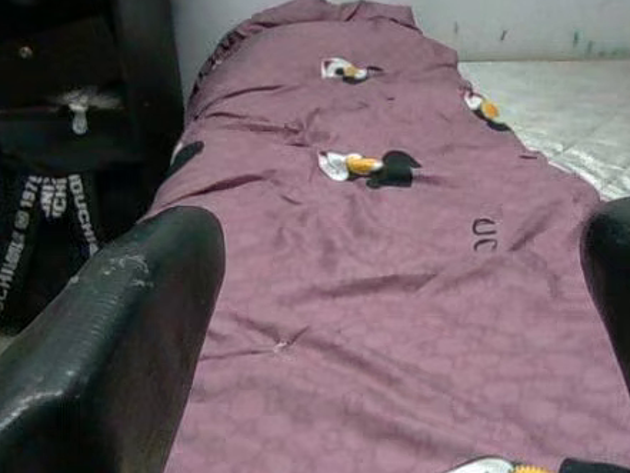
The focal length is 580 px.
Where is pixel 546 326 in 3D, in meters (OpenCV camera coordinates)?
(0.169, 0.066, 0.415)

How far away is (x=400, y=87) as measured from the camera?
102.0 cm

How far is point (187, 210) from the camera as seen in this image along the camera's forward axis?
97 mm

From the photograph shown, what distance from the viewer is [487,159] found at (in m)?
0.727

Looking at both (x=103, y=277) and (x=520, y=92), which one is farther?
(x=520, y=92)

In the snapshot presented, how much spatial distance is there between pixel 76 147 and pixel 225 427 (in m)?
0.852

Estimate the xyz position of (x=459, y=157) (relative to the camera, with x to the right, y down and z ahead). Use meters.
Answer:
(0.186, -0.101, 0.733)

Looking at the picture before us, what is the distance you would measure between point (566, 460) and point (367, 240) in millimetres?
282

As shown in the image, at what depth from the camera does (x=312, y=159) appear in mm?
738

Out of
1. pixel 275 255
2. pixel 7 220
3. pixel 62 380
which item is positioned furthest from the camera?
pixel 7 220

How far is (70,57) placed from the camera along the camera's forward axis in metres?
1.026

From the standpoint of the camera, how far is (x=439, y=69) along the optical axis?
1116mm

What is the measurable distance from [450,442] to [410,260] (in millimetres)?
198

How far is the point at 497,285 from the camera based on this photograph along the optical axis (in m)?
0.469

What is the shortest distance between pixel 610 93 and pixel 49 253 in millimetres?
1087

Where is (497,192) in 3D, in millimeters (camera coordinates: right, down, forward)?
(203, -49, 629)

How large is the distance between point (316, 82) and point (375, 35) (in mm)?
261

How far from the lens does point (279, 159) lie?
74.6 centimetres

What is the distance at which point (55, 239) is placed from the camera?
3.466 ft

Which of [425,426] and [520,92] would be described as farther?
[520,92]

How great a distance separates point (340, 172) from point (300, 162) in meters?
0.060

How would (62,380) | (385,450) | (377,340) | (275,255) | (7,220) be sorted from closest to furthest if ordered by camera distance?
(62,380) → (385,450) → (377,340) → (275,255) → (7,220)

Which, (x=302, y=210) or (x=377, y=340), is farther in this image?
(x=302, y=210)
